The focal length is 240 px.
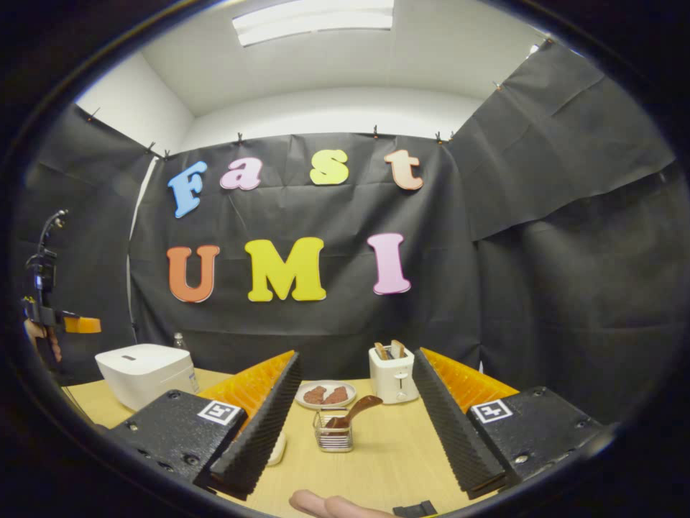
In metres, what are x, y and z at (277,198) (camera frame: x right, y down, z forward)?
(-0.336, -0.339, 1.079)

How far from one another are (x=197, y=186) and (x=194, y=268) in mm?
531

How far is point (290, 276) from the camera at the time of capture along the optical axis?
1005 mm

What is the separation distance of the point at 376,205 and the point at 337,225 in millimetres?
216

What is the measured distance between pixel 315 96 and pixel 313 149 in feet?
2.96

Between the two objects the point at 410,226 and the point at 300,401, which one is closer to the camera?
the point at 300,401

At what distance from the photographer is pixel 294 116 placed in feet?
4.67

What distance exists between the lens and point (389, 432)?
40.9 cm

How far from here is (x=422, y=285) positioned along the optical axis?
1.01 meters

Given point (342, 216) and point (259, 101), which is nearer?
point (342, 216)

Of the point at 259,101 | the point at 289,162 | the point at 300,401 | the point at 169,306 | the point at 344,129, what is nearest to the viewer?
the point at 300,401

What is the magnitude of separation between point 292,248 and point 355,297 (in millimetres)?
375

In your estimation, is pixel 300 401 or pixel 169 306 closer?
pixel 300 401

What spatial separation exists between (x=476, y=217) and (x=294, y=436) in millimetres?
1210

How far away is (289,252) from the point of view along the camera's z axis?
40.47 inches

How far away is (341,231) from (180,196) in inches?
37.95

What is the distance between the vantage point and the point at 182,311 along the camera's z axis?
87.7 centimetres

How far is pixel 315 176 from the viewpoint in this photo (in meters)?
1.12

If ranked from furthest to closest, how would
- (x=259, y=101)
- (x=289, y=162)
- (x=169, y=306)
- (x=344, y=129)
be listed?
1. (x=259, y=101)
2. (x=344, y=129)
3. (x=289, y=162)
4. (x=169, y=306)

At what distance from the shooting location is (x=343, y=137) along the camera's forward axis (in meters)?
1.21

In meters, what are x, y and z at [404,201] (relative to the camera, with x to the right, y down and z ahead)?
(0.296, -0.331, 1.110)

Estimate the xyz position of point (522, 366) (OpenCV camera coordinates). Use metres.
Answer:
(0.696, 0.477, 0.620)

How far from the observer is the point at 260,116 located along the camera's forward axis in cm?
147.2
